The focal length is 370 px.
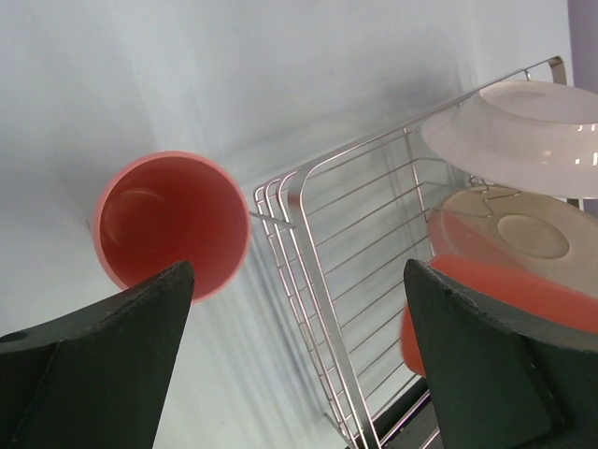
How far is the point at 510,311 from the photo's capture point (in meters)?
0.092

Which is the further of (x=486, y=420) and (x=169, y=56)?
(x=169, y=56)

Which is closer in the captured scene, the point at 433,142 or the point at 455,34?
the point at 433,142

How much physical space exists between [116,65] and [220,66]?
0.258ft

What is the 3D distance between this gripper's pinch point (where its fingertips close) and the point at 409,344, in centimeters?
11.4

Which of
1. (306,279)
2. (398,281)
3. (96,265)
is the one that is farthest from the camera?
(398,281)

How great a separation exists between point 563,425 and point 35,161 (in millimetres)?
285

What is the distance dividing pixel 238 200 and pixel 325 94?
0.202m

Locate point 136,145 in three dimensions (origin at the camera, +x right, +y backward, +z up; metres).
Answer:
(-0.121, -0.265, 0.060)

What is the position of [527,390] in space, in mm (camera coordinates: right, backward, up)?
(42, -68, -31)

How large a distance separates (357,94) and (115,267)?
0.974ft

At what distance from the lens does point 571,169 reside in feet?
0.966

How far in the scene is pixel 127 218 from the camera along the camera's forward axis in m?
0.263

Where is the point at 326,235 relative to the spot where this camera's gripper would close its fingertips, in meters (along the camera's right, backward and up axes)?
(0.026, -0.222, 0.010)

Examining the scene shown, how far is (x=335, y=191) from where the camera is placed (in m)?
0.375

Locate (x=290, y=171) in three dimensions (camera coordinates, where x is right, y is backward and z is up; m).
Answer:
(-0.011, -0.341, 0.052)

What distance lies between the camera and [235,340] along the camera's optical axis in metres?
0.320

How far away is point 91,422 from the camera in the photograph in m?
0.079

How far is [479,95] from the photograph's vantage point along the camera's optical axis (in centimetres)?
34.6

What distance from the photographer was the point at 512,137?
12.30 inches

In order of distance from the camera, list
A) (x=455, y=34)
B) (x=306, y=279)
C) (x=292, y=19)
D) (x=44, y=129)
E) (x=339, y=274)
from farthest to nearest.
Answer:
(x=455, y=34) → (x=339, y=274) → (x=292, y=19) → (x=306, y=279) → (x=44, y=129)

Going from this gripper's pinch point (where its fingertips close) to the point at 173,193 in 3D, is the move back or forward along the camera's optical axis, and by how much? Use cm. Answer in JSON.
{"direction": "forward", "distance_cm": 11.3}

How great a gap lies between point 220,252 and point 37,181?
12.9cm

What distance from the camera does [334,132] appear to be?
0.369 metres

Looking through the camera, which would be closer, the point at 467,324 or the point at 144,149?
the point at 467,324

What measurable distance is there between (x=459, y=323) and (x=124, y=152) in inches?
9.79

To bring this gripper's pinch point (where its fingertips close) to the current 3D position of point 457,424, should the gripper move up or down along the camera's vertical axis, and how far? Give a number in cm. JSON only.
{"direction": "down", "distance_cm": 3.7}
